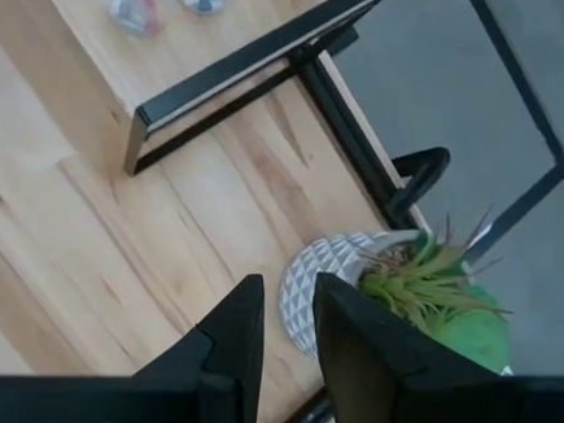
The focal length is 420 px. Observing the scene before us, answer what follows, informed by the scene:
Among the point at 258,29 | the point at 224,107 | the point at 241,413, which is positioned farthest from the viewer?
the point at 224,107

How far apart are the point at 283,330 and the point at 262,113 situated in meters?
0.22

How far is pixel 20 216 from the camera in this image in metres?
0.34

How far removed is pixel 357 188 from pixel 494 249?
4.204ft

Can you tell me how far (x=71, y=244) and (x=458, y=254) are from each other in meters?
0.31

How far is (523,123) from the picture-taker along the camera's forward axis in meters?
1.64

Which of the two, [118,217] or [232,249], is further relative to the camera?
[232,249]

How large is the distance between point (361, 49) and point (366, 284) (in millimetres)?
1235

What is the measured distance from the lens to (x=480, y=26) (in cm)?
159.3

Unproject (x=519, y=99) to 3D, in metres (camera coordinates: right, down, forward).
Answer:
(0.877, -0.416, 1.640)

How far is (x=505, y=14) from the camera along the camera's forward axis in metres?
1.64

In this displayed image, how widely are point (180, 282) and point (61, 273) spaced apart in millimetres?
102

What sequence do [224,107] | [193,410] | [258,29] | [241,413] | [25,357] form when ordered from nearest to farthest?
1. [193,410]
2. [241,413]
3. [258,29]
4. [25,357]
5. [224,107]

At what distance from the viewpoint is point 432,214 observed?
145.6 cm

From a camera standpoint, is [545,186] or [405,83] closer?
[405,83]

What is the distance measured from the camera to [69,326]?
1.128ft

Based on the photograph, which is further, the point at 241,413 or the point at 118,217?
the point at 118,217

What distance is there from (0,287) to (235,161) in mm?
231

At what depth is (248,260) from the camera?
410 millimetres

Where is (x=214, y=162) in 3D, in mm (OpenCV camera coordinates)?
(-65, -46, 403)

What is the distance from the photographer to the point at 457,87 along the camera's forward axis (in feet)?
5.03

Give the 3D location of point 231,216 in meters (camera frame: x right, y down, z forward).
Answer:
(-0.049, 0.005, 0.407)

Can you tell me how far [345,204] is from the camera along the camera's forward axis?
456mm
